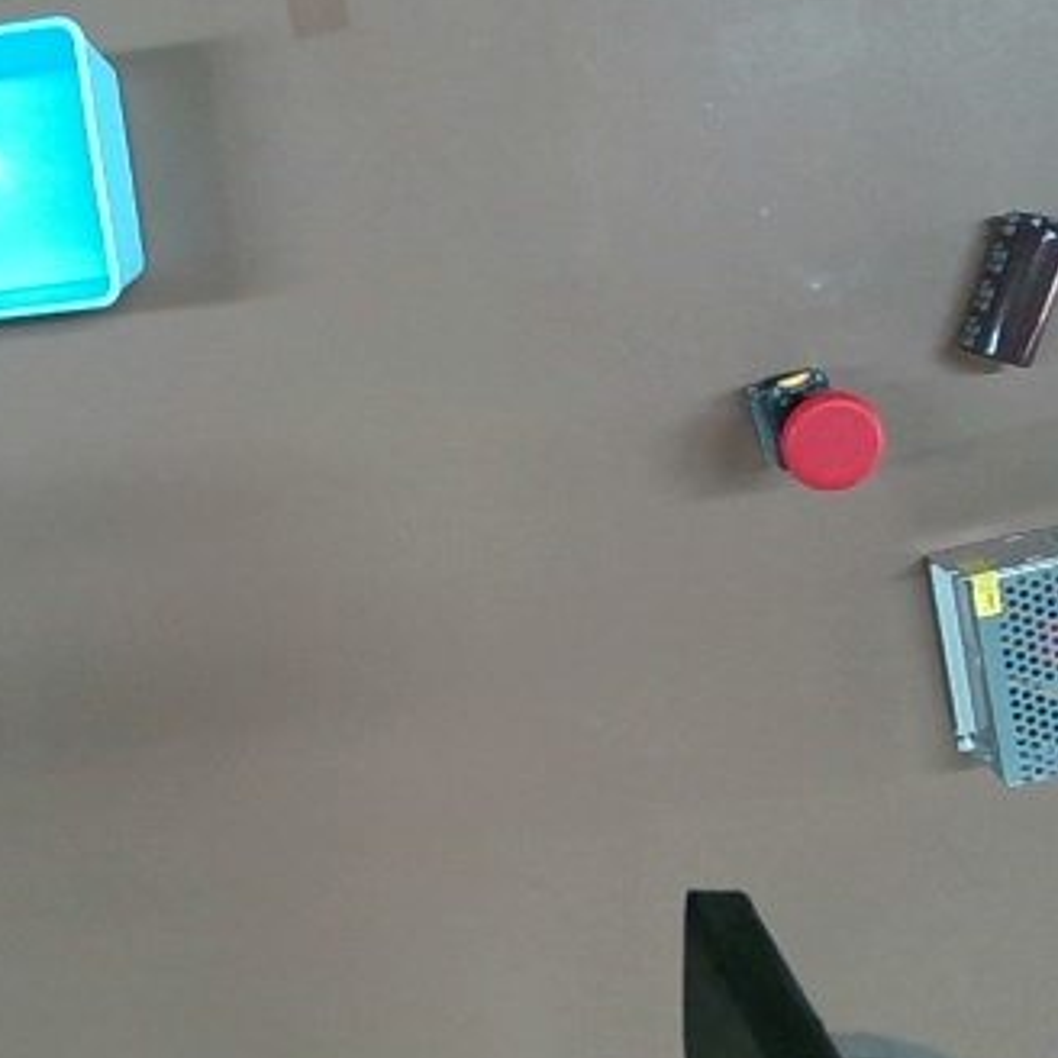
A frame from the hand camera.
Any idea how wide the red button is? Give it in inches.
~1.6 inches
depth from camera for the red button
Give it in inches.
~18.8 inches
